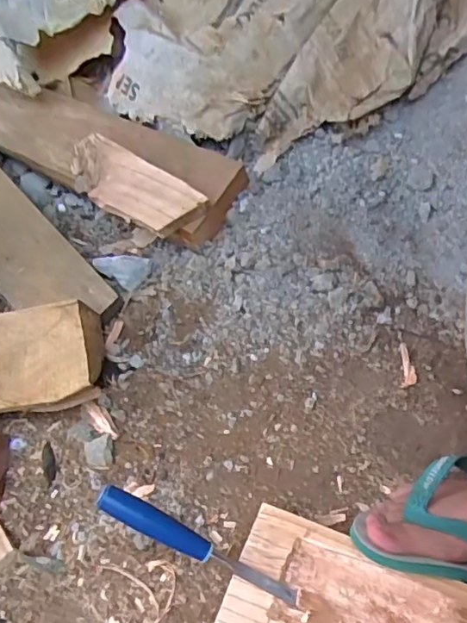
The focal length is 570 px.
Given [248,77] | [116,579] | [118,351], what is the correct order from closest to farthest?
[116,579]
[118,351]
[248,77]

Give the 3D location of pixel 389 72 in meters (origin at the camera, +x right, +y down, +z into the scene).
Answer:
(0.193, -0.295, 0.768)

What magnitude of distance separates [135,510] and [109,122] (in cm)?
60.8

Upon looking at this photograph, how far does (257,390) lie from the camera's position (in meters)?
0.663

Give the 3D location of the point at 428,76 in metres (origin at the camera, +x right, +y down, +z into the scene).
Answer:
(0.245, -0.293, 0.777)

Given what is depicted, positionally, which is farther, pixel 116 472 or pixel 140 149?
pixel 140 149

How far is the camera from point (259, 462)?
612 mm

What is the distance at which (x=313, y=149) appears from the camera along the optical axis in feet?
2.668

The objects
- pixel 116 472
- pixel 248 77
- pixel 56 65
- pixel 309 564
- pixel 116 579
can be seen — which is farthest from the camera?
pixel 56 65

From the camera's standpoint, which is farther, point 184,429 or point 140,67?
point 140,67

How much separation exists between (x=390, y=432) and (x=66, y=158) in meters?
0.595

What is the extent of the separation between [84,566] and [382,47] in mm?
729

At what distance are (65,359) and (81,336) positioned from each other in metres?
0.032

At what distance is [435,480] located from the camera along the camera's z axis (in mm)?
527

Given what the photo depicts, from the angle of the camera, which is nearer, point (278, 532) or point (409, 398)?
point (278, 532)

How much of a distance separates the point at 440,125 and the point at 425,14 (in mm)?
129

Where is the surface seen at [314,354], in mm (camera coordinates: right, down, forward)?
(95, 52, 671)

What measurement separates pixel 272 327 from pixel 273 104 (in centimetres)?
31.1

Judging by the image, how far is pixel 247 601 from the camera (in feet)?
1.592

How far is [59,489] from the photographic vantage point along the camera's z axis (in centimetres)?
63.8

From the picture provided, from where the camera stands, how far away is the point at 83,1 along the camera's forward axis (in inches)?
35.16

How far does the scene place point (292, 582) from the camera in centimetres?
50.0

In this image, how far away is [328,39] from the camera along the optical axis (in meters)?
0.790
